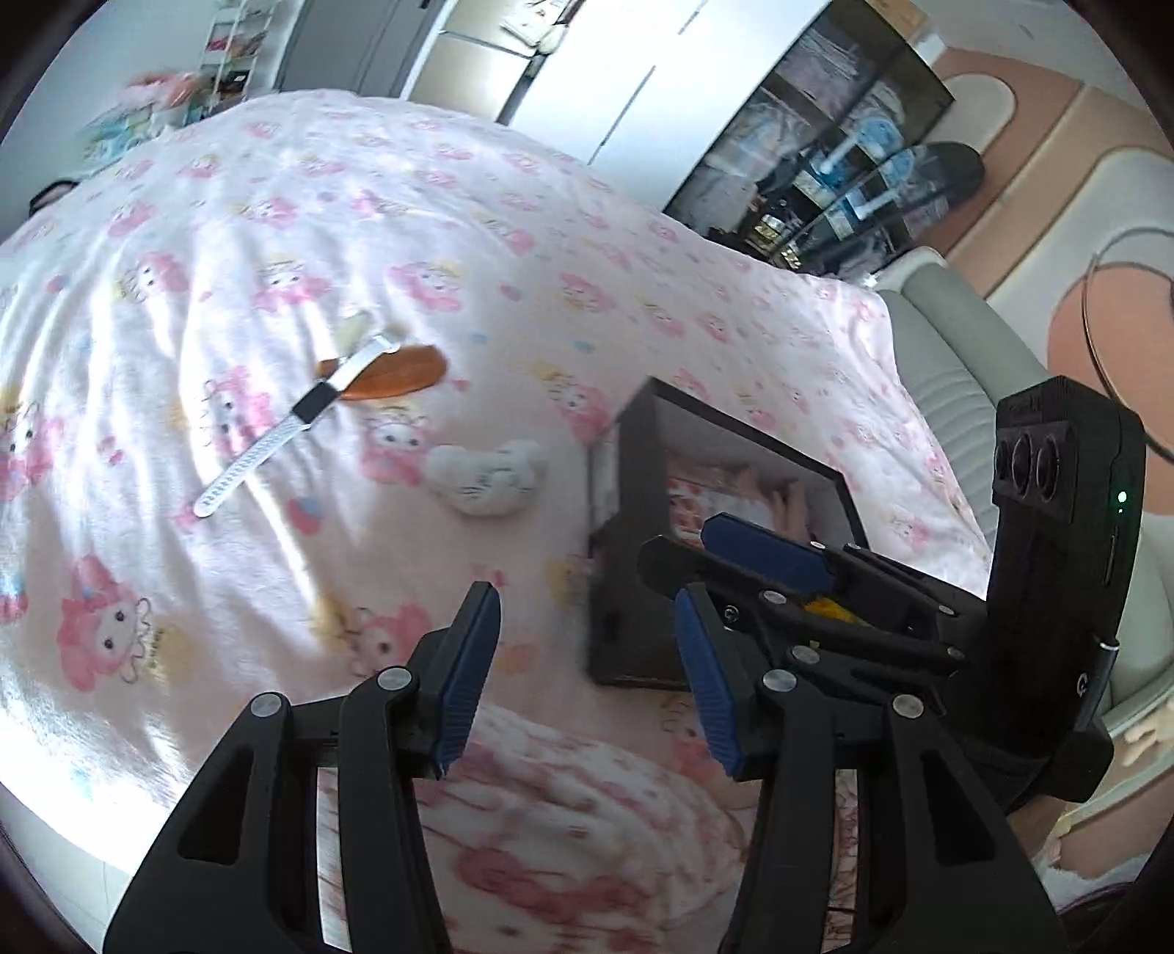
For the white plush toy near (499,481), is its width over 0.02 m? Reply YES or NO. YES
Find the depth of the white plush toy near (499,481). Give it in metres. 0.330 m, roughly.
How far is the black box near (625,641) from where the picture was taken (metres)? Roughly 0.296 m.
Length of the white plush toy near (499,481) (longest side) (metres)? Looks like 0.094 m.
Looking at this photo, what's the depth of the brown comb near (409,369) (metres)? I'd say 0.378 m.
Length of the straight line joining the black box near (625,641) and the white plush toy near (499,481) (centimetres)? 14.6 cm or so.
